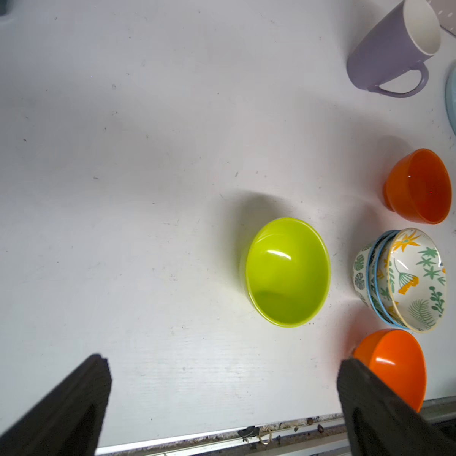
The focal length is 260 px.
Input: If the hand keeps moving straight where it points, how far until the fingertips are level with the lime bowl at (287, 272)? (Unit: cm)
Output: 20.1
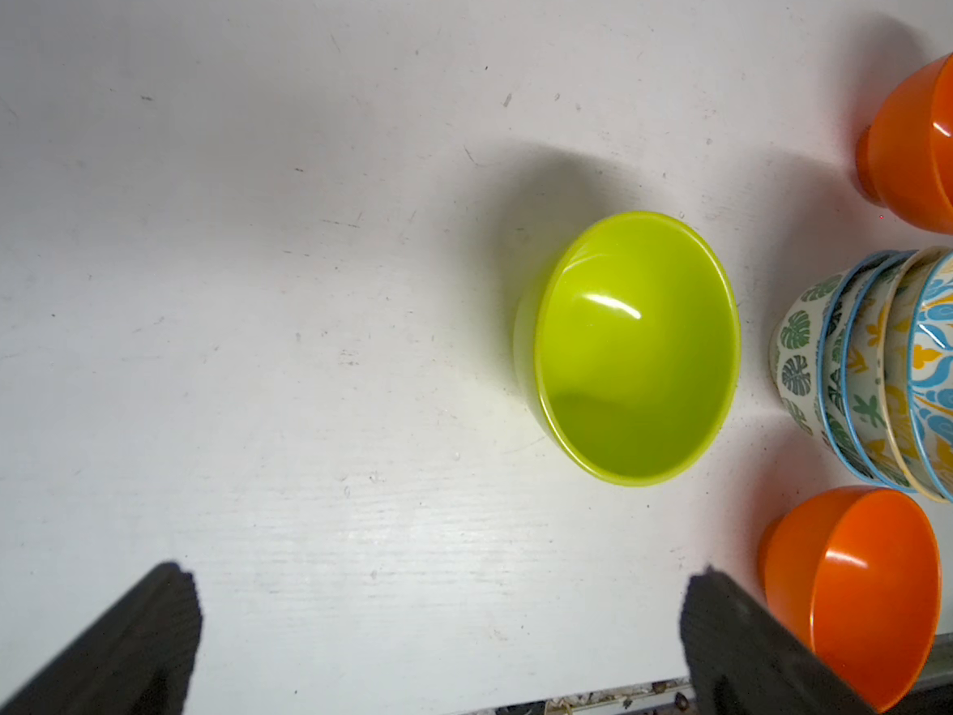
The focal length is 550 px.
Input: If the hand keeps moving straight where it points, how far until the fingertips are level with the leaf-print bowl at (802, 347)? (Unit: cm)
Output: 18.9
